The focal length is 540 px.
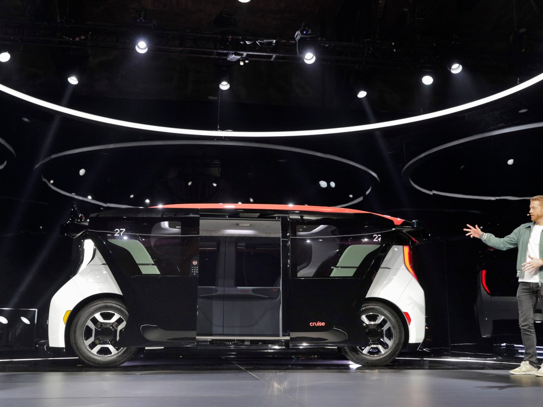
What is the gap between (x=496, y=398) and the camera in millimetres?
3201

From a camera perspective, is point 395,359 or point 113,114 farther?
point 113,114

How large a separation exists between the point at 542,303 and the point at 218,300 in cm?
276

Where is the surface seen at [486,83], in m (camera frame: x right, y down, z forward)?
(3.79, -2.11, 9.41)

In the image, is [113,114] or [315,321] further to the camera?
[113,114]

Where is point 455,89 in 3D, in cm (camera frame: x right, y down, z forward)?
(323, -200, 936)

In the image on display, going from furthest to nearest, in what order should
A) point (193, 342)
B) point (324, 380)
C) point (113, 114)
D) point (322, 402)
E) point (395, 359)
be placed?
point (113, 114), point (395, 359), point (193, 342), point (324, 380), point (322, 402)

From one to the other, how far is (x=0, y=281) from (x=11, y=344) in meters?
0.91

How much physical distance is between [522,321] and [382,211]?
389 centimetres

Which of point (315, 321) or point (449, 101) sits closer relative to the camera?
point (315, 321)

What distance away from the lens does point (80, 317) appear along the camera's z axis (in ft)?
15.7

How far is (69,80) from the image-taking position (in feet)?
25.9

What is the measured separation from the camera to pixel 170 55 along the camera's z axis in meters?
9.15

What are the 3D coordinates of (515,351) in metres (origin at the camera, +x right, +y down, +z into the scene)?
(2.98, 1.81, 6.52)

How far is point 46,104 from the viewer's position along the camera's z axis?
25.0 feet

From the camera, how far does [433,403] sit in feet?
9.84

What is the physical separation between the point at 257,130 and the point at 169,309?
432 cm

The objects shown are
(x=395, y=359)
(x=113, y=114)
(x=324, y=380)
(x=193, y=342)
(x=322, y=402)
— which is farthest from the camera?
(x=113, y=114)

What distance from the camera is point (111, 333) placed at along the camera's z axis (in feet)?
15.8

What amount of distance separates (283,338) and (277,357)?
5.08 feet

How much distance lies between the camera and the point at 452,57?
24.1 feet

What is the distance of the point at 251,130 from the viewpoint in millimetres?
8447

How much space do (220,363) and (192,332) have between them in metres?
0.77
